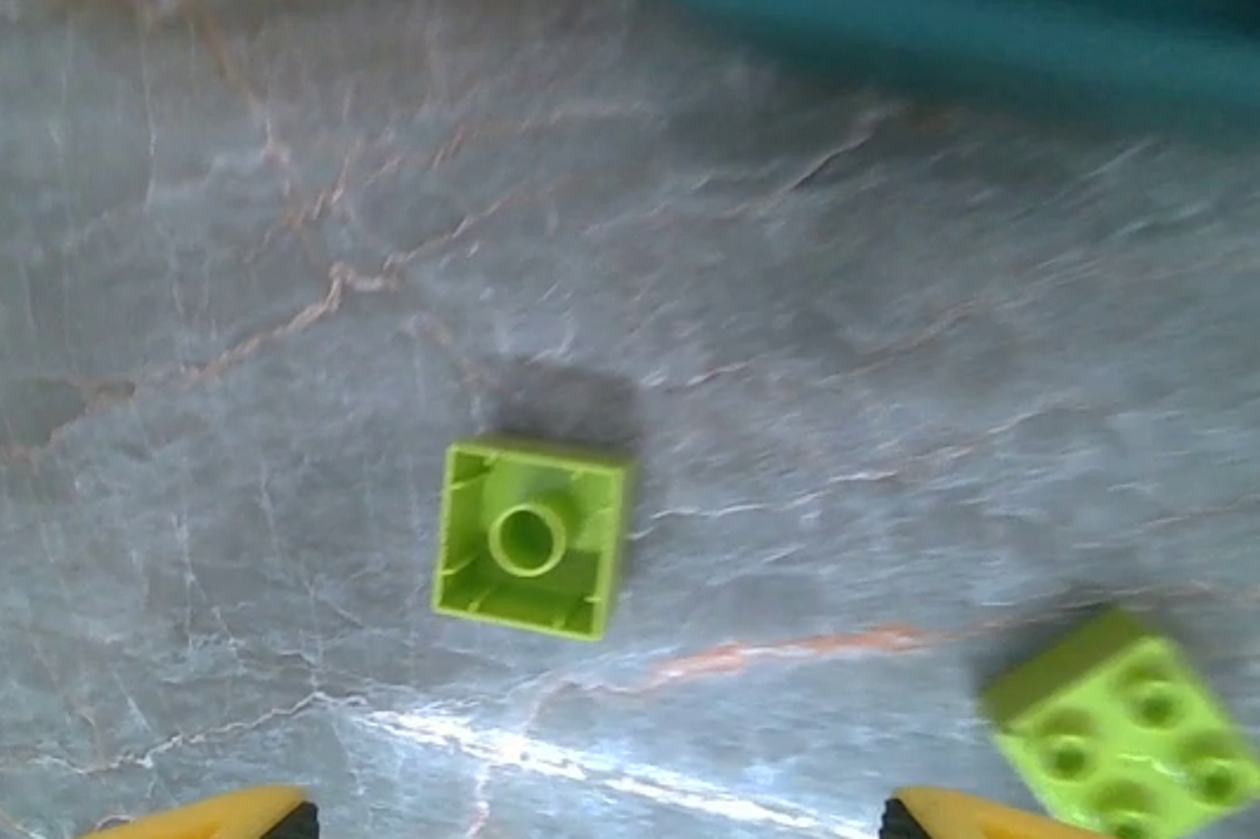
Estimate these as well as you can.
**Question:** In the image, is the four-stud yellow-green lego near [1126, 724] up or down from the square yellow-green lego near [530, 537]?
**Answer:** down

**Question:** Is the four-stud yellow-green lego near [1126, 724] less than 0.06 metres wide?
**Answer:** Yes

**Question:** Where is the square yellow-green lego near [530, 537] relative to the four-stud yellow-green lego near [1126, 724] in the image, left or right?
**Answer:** left

